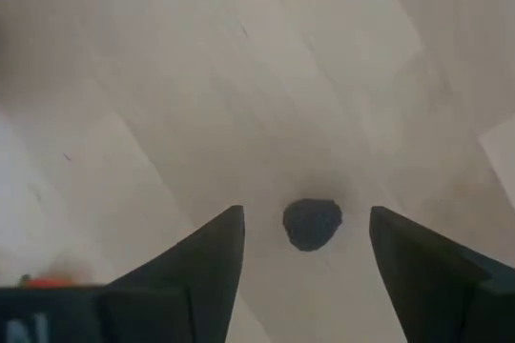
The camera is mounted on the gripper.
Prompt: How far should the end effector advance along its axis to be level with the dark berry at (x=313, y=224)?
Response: The dark berry at (x=313, y=224) is 2.9 cm ahead.

